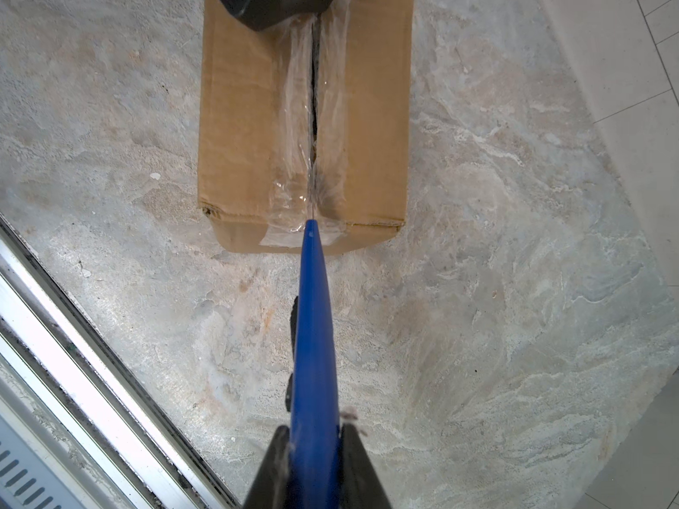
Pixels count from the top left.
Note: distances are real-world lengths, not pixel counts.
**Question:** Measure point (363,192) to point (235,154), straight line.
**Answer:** 0.077 m

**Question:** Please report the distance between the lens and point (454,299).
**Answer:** 0.404 m

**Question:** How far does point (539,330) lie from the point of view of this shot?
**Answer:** 0.454 m

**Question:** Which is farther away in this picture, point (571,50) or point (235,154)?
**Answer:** Point (571,50)

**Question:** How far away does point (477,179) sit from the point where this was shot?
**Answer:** 0.429 m

